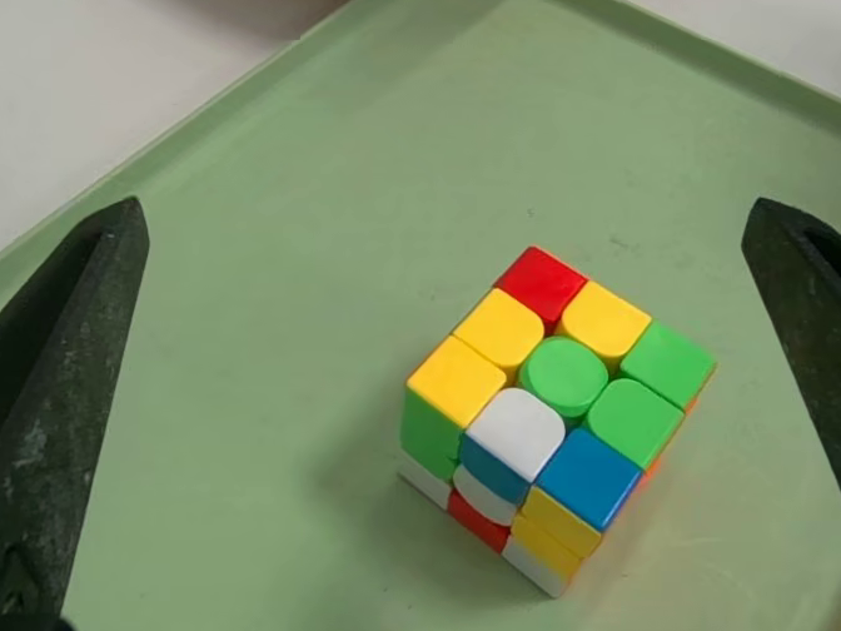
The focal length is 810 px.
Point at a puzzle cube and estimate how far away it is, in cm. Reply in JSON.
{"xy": [550, 398], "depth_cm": 18.7}
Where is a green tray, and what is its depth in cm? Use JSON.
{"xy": [494, 117], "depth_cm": 32.1}
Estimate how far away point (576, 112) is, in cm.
32.2
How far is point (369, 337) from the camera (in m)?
0.26
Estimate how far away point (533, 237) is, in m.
0.29
